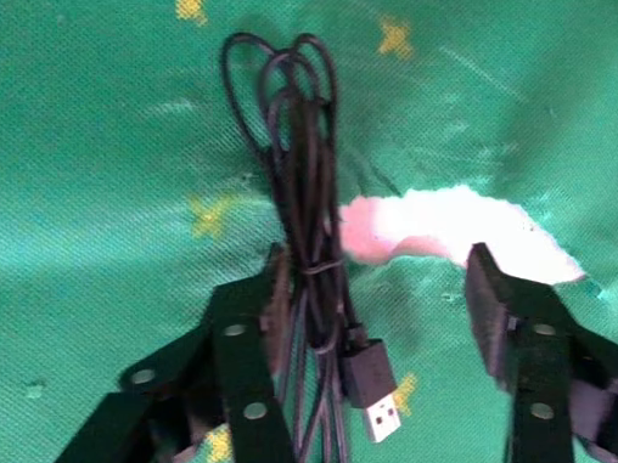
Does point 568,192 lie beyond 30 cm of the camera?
no
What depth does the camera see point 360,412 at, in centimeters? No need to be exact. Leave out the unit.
17
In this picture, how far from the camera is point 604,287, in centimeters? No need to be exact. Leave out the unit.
20
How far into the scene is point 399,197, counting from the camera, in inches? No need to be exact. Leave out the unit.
7
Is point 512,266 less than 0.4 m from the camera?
yes
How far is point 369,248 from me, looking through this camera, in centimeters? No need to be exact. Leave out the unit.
18
